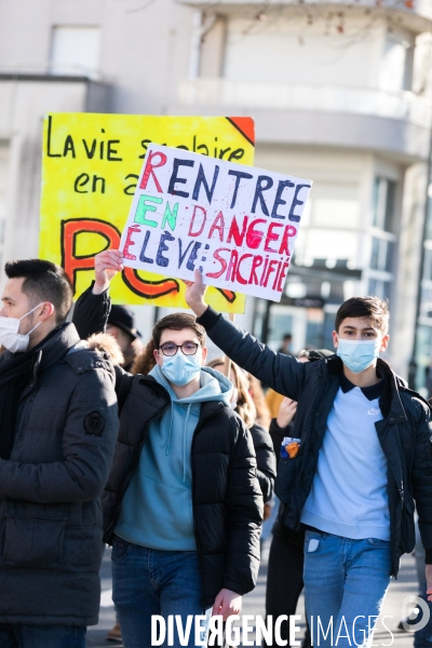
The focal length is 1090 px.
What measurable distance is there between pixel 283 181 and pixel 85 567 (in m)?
2.35

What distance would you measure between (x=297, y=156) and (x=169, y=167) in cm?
1880

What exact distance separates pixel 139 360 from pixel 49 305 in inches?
76.6

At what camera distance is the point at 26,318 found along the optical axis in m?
3.98

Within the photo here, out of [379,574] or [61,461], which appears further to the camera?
[379,574]

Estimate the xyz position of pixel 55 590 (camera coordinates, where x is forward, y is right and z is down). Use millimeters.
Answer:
(3738, -548, 910)

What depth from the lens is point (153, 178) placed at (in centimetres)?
534

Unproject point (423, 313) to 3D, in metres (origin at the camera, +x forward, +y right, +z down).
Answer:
(25.56, 4.86, -0.24)

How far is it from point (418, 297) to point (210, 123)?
15459 millimetres

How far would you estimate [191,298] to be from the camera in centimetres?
483

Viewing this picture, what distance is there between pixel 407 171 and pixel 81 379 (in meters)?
21.9

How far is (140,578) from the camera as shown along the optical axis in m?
4.43

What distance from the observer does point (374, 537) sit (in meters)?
4.80

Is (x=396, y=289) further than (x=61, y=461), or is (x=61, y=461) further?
(x=396, y=289)

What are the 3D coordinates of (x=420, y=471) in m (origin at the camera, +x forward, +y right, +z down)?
(4.91, 0.92, 0.66)

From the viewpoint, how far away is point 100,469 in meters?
3.79

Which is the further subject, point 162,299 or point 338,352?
point 162,299

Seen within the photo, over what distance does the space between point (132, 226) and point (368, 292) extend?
19340mm

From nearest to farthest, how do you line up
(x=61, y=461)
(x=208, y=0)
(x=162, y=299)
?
(x=61, y=461)
(x=162, y=299)
(x=208, y=0)

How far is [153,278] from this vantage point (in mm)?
6496

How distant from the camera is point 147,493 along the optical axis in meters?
4.46

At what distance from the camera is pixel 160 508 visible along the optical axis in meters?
4.44

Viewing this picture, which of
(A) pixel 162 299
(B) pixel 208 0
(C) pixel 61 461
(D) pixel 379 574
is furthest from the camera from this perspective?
(B) pixel 208 0
